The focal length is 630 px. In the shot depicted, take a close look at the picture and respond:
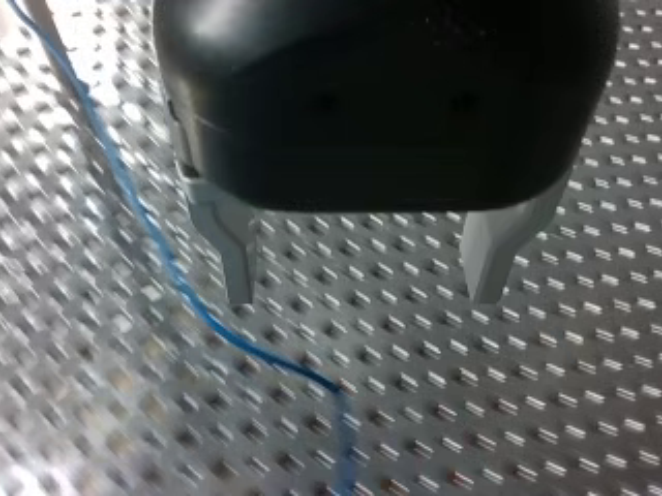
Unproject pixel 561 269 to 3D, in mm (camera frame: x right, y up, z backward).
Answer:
(116, -11, -321)

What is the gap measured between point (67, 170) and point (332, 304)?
0.158m

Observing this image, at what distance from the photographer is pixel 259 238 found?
31.8cm

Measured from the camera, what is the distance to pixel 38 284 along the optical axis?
299 mm

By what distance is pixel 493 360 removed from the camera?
11.62 inches

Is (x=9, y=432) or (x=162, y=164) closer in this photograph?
(x=9, y=432)

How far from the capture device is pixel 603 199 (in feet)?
1.126

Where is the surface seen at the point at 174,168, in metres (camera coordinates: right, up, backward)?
(-0.083, 0.042, -0.334)

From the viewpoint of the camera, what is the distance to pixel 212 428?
0.272 m

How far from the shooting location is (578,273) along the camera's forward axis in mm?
321

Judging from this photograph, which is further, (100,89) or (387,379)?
(100,89)

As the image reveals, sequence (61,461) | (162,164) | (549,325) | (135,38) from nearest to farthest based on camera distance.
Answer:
(61,461) < (549,325) < (162,164) < (135,38)

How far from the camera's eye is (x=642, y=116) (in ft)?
1.229

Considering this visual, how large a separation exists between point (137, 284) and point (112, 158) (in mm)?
77

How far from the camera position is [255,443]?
27.0 centimetres

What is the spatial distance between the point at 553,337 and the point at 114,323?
8.18 inches

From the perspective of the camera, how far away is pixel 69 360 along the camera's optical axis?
0.282 metres

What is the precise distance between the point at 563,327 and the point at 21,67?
32.7cm

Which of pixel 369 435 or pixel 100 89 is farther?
pixel 100 89

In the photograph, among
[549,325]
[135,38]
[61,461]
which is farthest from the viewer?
[135,38]

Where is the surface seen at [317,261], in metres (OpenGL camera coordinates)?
(-0.007, -0.007, -0.314)

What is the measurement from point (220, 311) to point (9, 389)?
0.098 m

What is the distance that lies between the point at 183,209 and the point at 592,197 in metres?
0.218
